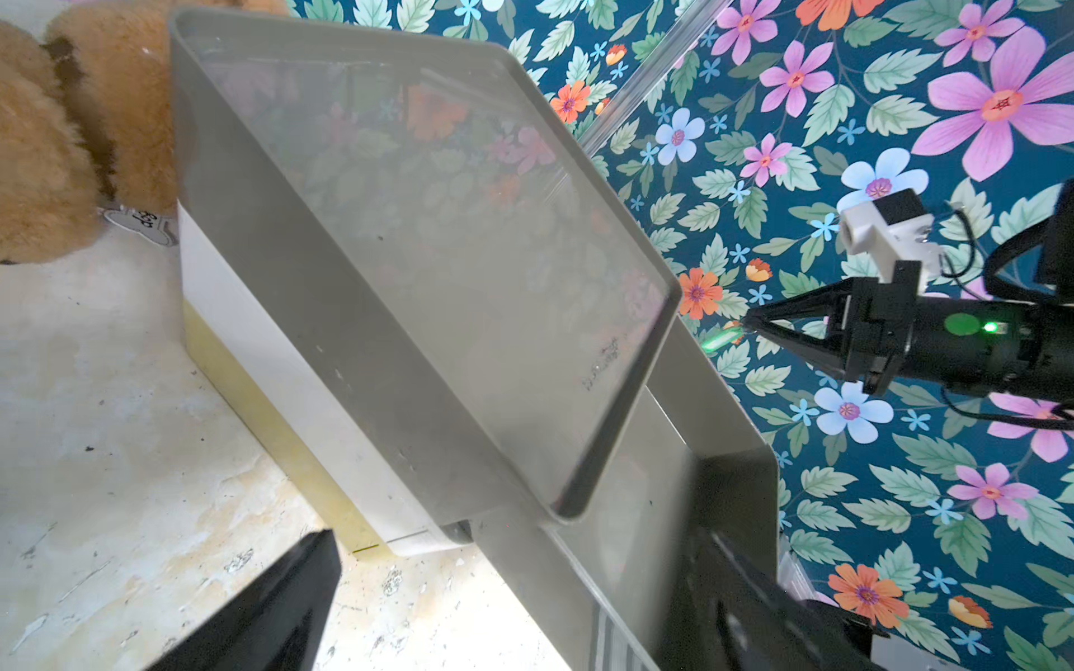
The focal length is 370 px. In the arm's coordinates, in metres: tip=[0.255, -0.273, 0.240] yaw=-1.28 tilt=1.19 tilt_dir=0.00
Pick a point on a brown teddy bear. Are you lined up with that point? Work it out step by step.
Brown teddy bear: at (117, 136)
Going straight down, the gripper lands at: (483, 558)
Error right in the picture ≈ -0.188 m
Error up in the picture ≈ 0.202 m
Picture right, in the arm's axes = (cos(yaw), sin(yaw)) = (cos(-1.28), sin(-1.28)) = (0.287, -0.958)
Picture up, in the arm's axes = (-sin(yaw), cos(yaw)) = (0.958, 0.287)
Move = error right × picture right + error up × picture up = -0.188 × (0.287, -0.958) + 0.202 × (0.958, 0.287) = (0.140, 0.238) m
Goal = tip + move = (0.255, -0.273) + (0.140, 0.238) = (0.395, -0.035) m
Length of the move = √(0.140² + 0.238²) = 0.276 m
Lined up (within 0.02 m)? 0.276 ≥ 0.02, so no
